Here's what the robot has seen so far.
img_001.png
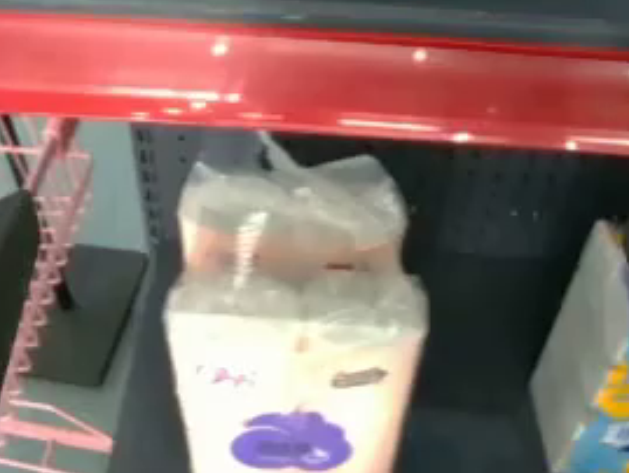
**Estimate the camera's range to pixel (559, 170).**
From the lens, pixel (559, 170) is about 712 mm away.

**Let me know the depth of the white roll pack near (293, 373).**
The camera sees the white roll pack near (293, 373) at a depth of 482 mm.

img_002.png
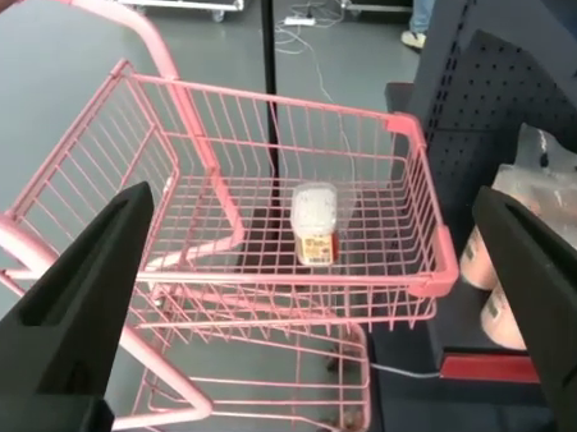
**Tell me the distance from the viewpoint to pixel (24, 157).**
The scene depth at pixel (24, 157) is 1566 mm.

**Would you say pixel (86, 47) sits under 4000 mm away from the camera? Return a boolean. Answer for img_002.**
true

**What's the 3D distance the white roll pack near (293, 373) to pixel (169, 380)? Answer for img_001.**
The real-world distance between the white roll pack near (293, 373) and pixel (169, 380) is approximately 214 mm.

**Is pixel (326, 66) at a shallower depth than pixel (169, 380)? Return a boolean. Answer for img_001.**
true

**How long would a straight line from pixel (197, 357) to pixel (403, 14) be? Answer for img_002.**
The vector from pixel (197, 357) to pixel (403, 14) has a length of 2109 mm.

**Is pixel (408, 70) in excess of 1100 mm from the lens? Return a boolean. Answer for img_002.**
true

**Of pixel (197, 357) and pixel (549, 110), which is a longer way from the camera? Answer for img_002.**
Of the two, pixel (197, 357) and pixel (549, 110), the farther is pixel (197, 357).

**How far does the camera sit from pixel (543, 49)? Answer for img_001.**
Pixel (543, 49) appears at a camera distance of 297 mm.

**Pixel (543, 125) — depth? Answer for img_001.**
The camera's distance to pixel (543, 125) comes out to 298 mm.

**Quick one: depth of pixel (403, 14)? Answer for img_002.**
From the look of it, pixel (403, 14) is 2306 mm from the camera.

